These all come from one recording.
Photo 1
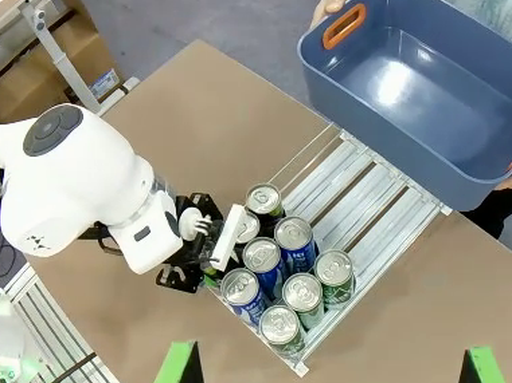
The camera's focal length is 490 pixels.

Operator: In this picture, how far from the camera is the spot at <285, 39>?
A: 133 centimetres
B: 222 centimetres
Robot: B
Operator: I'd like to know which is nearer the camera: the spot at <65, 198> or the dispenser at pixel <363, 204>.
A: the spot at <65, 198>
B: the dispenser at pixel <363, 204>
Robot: A
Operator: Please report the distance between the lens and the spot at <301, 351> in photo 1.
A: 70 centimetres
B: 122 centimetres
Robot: A
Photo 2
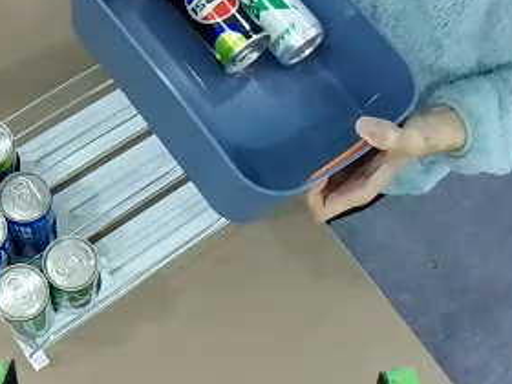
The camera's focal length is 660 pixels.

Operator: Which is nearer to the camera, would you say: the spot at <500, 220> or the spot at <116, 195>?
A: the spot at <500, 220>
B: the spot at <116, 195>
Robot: B
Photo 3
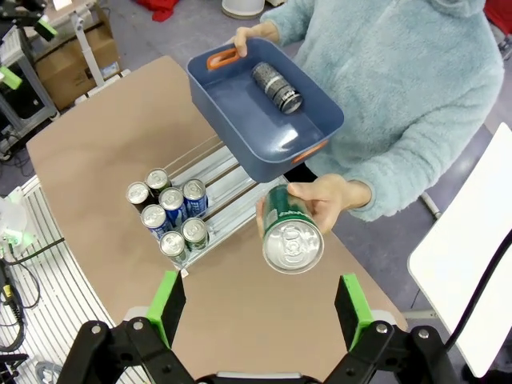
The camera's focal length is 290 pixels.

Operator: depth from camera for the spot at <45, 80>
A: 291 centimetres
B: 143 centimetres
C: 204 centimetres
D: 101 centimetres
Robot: B
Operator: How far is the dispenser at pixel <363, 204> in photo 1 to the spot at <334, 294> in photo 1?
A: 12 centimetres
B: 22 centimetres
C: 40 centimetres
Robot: B
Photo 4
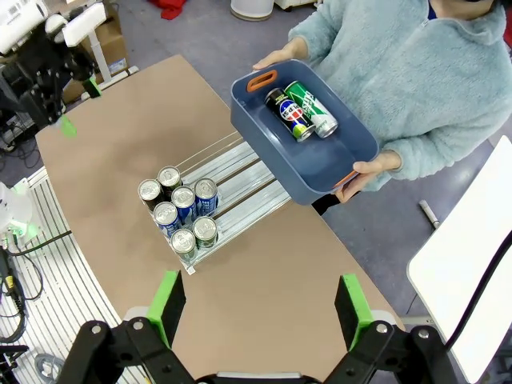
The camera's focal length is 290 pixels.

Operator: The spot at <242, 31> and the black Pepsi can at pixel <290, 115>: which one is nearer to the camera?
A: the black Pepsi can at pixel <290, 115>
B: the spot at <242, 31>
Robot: A
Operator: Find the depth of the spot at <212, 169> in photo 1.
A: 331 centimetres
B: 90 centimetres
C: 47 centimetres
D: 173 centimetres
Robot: B
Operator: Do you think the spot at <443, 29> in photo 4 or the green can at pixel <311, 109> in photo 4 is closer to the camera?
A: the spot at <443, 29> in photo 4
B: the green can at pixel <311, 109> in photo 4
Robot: A
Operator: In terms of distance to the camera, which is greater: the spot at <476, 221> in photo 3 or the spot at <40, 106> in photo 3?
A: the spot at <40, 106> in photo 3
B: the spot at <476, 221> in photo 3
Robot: A
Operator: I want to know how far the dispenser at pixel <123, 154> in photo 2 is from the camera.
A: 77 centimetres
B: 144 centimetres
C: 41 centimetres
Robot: A
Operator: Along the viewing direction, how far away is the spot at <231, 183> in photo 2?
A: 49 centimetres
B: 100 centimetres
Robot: A
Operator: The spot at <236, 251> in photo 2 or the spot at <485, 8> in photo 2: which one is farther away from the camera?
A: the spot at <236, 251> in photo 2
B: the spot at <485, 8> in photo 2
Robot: A
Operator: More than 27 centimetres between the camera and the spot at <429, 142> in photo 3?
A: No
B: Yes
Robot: B
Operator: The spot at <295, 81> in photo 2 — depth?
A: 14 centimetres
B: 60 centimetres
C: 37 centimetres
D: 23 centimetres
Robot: B
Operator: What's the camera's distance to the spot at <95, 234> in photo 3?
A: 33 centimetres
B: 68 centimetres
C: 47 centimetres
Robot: B
